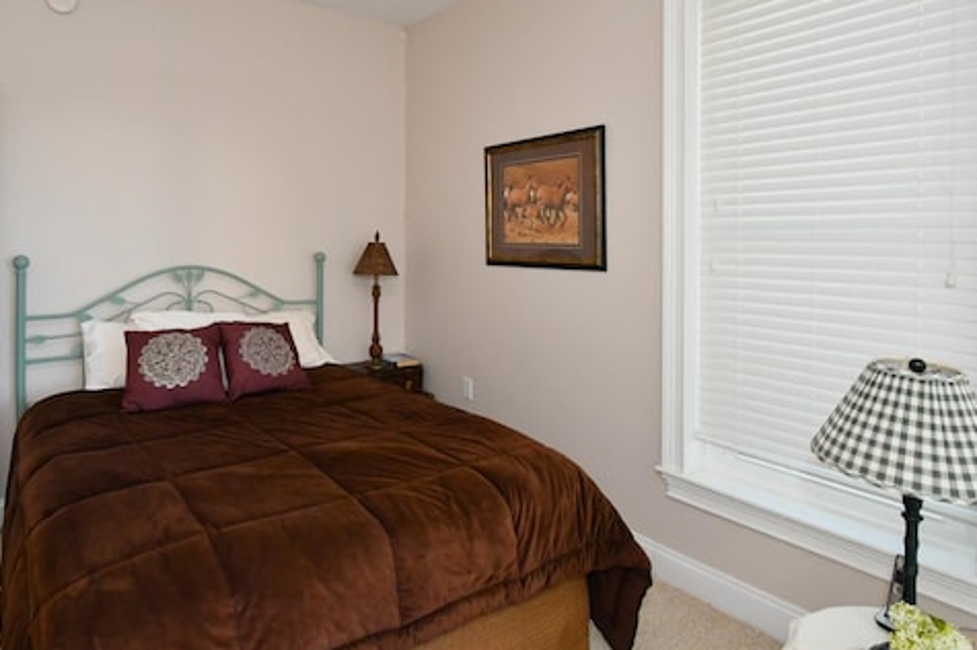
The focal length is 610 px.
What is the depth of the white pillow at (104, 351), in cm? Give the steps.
Edges: (104, 321), (104, 390)
True size ≈ 33.4 cm
Size in the image = 390 − 321 = 69 px
Depth = focal length × true size / size in the image = 610 × 33.4 / 69 = 295.3 cm
